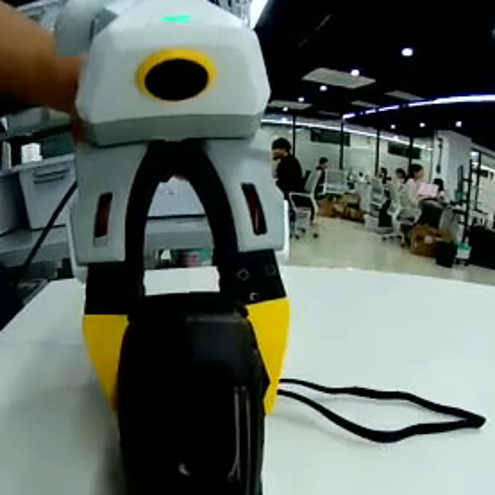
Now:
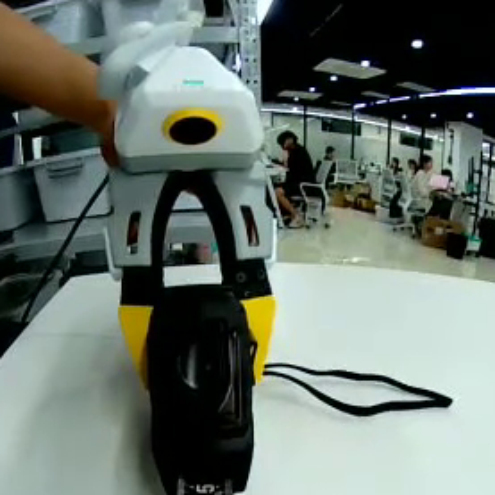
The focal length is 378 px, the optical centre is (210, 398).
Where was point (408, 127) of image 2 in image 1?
[396, 137]
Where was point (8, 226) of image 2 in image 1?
out of view
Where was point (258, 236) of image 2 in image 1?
[265, 222]
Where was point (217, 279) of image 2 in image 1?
[212, 285]
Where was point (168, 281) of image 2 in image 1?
[150, 289]
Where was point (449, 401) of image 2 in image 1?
[481, 420]
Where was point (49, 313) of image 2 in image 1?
[23, 319]
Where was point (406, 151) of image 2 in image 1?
[394, 160]
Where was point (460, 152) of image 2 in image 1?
[449, 161]
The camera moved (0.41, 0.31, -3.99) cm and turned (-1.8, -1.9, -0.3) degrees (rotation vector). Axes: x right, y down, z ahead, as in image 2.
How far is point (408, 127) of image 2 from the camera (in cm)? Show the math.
Match in image 1: (396, 137)
Lens distortion: too large to triangulate
Estimated depth: about 438.6 cm
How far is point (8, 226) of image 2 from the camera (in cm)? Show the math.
Match in image 1: out of view, so can't triangulate
Estimated depth: about 109.4 cm
